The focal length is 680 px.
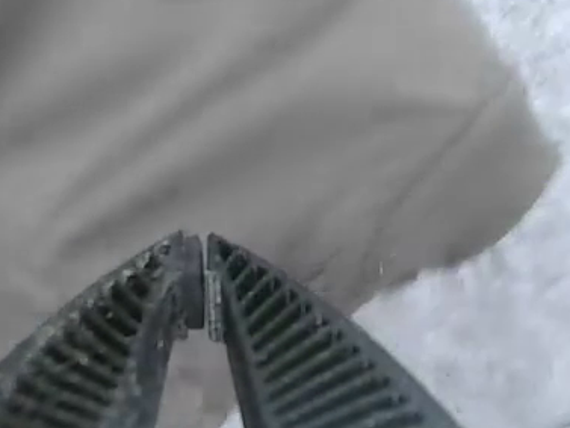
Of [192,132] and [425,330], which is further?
[425,330]

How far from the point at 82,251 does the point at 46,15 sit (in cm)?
5.4

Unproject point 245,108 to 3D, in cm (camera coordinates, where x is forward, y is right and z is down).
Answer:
(15.8, -0.9, -2.5)

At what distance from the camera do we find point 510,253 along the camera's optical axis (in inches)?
8.69

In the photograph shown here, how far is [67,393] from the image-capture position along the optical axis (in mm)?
83

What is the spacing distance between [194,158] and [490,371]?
129mm

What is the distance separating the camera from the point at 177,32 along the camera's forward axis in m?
0.155

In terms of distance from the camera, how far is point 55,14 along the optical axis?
0.492ft

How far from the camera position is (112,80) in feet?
0.503

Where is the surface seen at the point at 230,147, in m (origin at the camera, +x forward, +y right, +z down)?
(0.158, -0.013, -0.015)

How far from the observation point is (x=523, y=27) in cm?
20.3

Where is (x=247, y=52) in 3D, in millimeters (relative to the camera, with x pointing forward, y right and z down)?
(157, -9, -38)

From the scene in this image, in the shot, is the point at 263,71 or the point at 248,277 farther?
the point at 263,71

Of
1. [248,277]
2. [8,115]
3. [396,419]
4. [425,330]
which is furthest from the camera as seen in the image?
[425,330]

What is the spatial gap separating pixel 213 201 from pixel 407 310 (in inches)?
3.30

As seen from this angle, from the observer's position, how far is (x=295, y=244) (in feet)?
0.536

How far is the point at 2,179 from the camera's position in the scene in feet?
0.501

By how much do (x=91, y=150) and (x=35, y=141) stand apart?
0.013 metres

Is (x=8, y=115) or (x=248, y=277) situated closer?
(x=248, y=277)

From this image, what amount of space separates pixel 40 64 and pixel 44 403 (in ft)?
0.306

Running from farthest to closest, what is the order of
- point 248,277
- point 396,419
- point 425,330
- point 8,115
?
1. point 425,330
2. point 8,115
3. point 248,277
4. point 396,419

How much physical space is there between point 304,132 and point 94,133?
49 mm

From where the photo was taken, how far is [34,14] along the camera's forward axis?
0.149 meters
